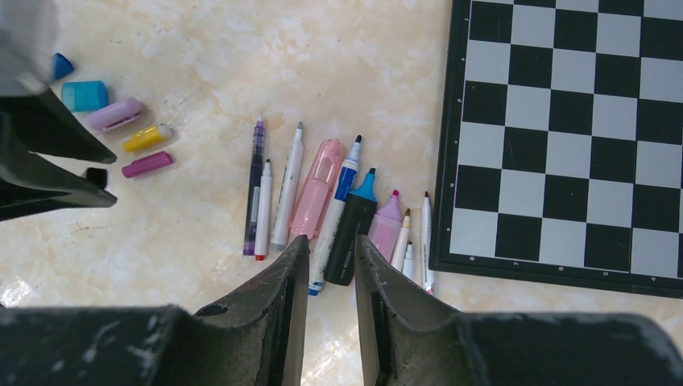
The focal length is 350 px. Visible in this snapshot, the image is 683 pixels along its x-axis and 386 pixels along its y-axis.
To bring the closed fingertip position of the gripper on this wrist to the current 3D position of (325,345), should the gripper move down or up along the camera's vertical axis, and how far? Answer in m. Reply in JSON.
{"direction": "down", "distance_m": 0.105}

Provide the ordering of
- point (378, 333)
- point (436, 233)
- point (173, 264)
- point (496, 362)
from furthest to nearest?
point (173, 264)
point (436, 233)
point (378, 333)
point (496, 362)

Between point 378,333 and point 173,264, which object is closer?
point 378,333

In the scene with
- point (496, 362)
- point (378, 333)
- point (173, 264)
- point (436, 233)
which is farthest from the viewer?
point (173, 264)

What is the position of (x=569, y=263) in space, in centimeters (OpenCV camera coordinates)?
(18.1, 5.4, 27.4)

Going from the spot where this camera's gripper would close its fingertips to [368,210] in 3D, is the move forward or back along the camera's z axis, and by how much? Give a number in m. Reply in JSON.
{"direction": "forward", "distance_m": 0.136}

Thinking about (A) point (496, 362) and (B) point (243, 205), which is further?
(B) point (243, 205)

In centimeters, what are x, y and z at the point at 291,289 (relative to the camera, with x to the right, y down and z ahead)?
(-1.4, 2.5, 9.5)

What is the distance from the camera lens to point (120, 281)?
0.298 metres

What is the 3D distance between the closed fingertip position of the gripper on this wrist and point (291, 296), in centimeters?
5.7

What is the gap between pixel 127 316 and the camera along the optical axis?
0.035 metres

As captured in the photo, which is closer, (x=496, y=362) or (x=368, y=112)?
(x=496, y=362)

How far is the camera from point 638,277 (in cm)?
27.2

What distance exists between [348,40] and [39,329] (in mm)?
322

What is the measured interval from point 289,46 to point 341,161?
117mm

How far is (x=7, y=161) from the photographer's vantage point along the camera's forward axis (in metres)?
0.151

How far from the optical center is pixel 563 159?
0.281 metres

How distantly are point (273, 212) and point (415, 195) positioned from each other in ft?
0.403

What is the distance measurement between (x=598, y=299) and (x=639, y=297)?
1.33 inches

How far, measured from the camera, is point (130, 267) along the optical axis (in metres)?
0.299

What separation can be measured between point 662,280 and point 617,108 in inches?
5.57

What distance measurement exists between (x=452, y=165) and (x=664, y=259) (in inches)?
7.19

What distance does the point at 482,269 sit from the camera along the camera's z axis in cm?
27.4

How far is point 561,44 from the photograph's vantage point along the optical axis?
0.951 ft

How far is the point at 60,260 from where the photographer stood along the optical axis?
0.300 metres

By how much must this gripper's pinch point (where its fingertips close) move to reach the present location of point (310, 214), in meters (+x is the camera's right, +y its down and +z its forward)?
(-0.022, -0.005, 0.139)

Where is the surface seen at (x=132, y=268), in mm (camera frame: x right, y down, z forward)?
(-181, 64, 299)
